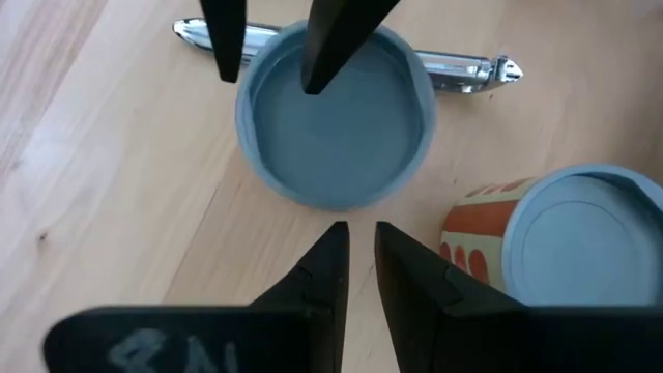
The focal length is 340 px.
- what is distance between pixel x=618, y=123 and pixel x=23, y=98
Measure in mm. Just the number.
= 300
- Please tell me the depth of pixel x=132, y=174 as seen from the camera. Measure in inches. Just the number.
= 6
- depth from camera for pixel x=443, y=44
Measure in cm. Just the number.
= 17
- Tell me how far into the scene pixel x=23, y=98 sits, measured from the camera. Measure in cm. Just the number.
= 17
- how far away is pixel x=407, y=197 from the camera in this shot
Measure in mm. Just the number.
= 164
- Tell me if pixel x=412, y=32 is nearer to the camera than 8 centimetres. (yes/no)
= no
